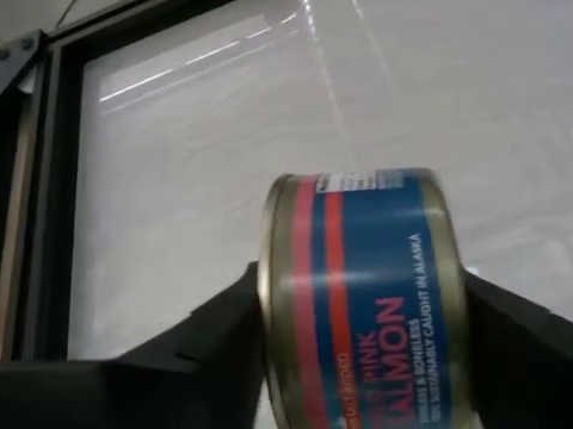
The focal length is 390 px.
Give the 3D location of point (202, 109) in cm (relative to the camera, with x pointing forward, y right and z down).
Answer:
(23.2, -4.9, -6.2)

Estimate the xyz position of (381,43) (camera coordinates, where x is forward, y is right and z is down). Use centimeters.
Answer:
(20.2, 5.1, -9.1)

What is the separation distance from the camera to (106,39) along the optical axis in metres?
0.258

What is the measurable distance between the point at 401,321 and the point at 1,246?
23.2cm

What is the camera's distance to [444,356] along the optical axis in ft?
0.252

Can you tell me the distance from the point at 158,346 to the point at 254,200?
0.455ft

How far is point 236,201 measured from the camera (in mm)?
204

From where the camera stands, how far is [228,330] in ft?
0.227

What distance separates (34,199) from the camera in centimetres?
23.0

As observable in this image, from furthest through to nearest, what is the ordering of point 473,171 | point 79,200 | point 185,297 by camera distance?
point 79,200
point 185,297
point 473,171

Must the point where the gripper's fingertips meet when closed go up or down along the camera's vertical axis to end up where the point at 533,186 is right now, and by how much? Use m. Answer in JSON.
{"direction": "up", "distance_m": 0.032}

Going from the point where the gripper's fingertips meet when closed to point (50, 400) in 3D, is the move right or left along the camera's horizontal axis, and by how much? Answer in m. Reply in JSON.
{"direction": "left", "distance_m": 0.042}

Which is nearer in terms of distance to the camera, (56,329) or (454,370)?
(454,370)

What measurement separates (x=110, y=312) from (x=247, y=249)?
81mm

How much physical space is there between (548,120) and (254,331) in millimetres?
158

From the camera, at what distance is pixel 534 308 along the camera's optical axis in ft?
0.237

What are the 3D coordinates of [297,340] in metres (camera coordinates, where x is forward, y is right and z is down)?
(0.081, 0.003, 0.026)

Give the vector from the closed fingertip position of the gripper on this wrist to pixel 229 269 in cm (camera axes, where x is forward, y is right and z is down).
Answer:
(8.3, -4.7, 0.7)

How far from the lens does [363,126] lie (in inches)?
7.56

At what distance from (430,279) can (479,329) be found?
0.051 ft

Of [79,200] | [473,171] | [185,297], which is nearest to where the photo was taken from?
[473,171]

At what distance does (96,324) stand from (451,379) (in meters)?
0.187

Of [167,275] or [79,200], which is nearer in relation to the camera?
[167,275]

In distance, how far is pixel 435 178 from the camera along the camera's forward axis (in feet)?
0.315

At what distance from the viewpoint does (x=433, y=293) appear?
3.05 inches

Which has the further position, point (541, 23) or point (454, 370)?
point (541, 23)

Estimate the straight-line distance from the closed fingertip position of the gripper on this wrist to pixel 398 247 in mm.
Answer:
30
